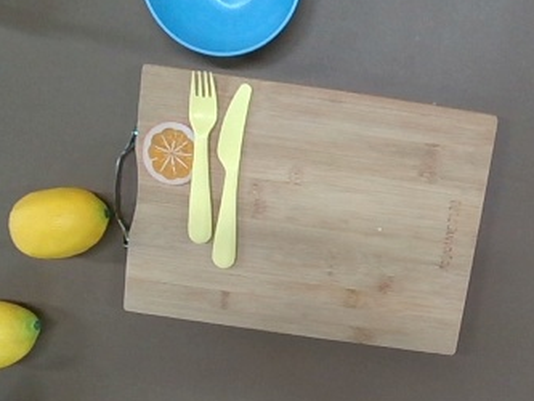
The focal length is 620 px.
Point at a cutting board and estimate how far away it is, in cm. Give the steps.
Location: (361, 188)
Edge pixels: (138, 186), (475, 238)
Apparent span = sqrt((475 - 138)^2 + (238 - 186)^2) = 341 px
Real span ≈ 32.4 cm
Depth = focal length * real span / apparent span = 620 * 32.4 / 341 = 58.9 cm
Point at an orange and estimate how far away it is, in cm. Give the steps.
Location: (169, 140)
Edge pixels: (168, 122), (168, 183)
Apparent span = 183 - 122 = 61 px
Real span ≈ 5.6 cm
Depth = focal length * real span / apparent span = 620 * 5.6 / 61 = 56.9 cm
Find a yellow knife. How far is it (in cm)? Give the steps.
Location: (230, 145)
Edge pixels: (220, 267), (237, 88)
Apparent span = sqrt((237 - 220)^2 + (267 - 88)^2) = 180 px
Real span ≈ 16.9 cm
Depth = focal length * real span / apparent span = 620 * 16.9 / 180 = 58.2 cm
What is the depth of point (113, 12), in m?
0.57
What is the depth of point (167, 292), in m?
0.60
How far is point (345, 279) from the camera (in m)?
0.60
